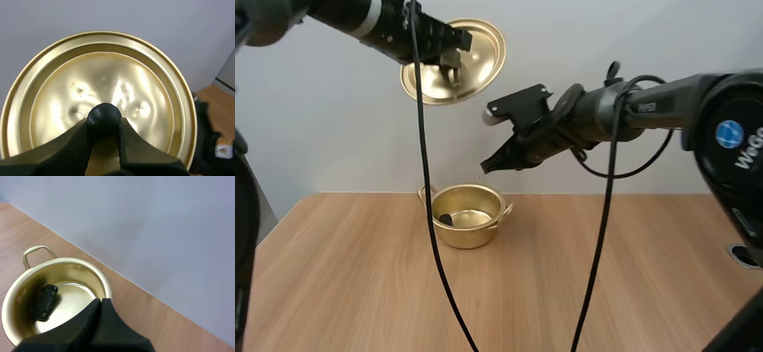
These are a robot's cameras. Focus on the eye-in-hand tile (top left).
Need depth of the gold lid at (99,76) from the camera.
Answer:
145 millimetres
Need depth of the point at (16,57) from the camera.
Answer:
219 millimetres
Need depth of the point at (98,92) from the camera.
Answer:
141 millimetres
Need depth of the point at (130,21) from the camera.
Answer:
277 millimetres
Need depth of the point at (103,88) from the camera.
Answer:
143 millimetres
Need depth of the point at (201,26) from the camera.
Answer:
396 millimetres
